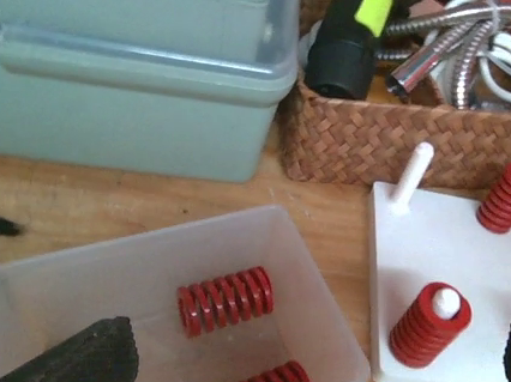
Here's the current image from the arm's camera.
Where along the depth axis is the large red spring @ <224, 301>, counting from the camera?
In camera coordinates, the large red spring @ <224, 301> has a depth of 26.7cm.
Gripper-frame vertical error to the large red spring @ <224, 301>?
The up/down offset of the large red spring @ <224, 301> from the tool axis, in gripper coordinates, is 10.9cm down.
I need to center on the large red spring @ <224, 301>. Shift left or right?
Compared with the jaws, the large red spring @ <224, 301> is off to the left.
